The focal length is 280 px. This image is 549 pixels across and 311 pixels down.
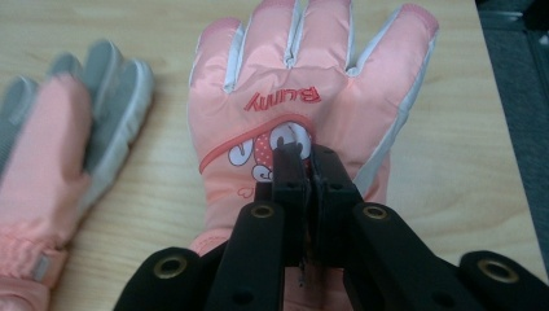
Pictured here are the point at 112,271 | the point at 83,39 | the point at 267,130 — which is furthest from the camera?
the point at 83,39

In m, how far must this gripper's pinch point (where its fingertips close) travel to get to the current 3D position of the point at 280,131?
0.02

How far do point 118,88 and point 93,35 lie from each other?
10.8 centimetres

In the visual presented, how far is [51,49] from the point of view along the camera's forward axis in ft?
0.85

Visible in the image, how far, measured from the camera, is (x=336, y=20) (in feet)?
0.43

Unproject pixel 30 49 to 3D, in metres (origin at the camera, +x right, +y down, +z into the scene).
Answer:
(-0.228, -0.098, 0.261)

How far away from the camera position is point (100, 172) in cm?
18.3

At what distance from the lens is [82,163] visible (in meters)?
0.17

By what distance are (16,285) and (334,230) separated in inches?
6.57

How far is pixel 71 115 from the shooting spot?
0.553 ft

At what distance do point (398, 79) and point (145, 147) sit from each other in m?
0.18

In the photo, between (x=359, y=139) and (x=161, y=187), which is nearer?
(x=359, y=139)

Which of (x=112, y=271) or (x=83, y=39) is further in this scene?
(x=83, y=39)

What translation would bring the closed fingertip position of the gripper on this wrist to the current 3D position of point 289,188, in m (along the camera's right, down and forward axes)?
(-0.005, 0.003, -0.033)

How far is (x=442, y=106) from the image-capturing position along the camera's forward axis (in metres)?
0.22

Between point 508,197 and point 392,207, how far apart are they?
7.6 cm

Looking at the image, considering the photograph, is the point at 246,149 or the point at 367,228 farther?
the point at 246,149

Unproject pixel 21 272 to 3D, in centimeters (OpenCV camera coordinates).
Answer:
(-13.2, 6.2, 14.7)

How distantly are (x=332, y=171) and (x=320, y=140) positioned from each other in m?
0.04

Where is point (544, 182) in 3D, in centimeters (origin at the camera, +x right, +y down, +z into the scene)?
(76.9, 7.7, 79.6)

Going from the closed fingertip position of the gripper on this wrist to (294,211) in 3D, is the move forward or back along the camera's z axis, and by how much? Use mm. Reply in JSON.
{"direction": "back", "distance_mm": 33}

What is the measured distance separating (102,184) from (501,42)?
4.310ft

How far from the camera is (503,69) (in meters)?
0.96

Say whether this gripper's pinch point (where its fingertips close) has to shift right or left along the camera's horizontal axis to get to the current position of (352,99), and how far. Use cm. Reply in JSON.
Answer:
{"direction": "right", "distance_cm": 2.4}

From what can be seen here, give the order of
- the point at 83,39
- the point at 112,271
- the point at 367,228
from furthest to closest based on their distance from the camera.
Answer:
the point at 83,39
the point at 112,271
the point at 367,228

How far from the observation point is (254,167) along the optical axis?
0.12 meters

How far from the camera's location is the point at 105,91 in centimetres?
20.2
